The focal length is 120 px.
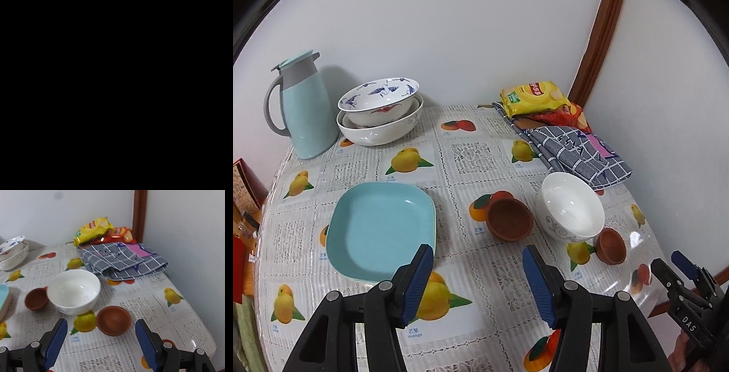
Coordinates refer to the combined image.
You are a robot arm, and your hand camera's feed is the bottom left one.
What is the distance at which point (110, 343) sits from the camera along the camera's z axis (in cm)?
22.5

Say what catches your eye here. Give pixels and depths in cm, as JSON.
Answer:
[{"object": "pinkish plate", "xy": [2, 311], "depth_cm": 21.6}]

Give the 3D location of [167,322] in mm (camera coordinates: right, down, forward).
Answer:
(134, 98, 259)

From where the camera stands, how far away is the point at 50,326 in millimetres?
238

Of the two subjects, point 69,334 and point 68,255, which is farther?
point 68,255

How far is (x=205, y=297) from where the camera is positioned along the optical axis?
35.9 cm

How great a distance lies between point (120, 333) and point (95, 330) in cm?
6.0

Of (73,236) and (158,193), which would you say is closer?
(158,193)

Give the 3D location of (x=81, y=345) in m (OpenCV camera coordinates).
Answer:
(-0.061, 0.129, 0.215)

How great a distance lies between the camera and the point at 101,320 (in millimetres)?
242

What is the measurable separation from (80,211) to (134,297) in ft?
1.639

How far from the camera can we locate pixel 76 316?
266 millimetres

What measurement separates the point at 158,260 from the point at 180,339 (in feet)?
0.861

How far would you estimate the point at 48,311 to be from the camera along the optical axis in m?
0.270

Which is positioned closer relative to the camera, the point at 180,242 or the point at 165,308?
the point at 165,308

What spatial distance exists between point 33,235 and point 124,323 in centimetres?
59.7

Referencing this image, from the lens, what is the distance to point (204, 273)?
35.0cm

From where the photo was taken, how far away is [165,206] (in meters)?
0.441
